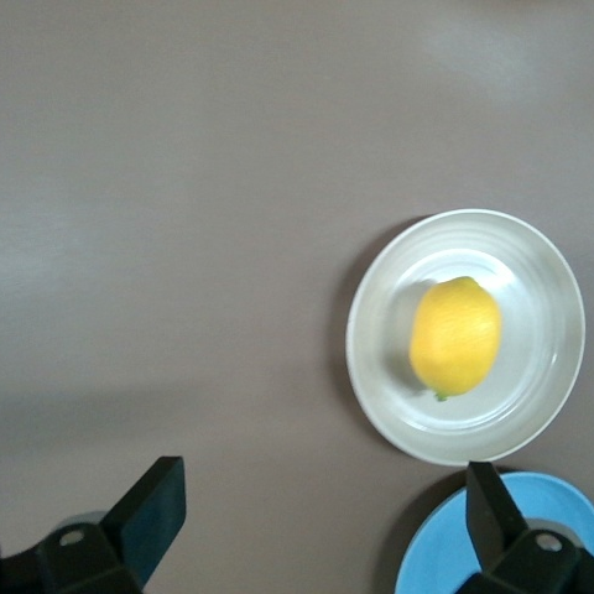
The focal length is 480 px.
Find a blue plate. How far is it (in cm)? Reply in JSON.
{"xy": [439, 562], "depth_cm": 38.9}
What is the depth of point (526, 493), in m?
0.396
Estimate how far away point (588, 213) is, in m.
0.407
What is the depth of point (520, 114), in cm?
38.6
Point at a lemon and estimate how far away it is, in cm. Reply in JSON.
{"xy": [456, 339], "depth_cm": 31.8}
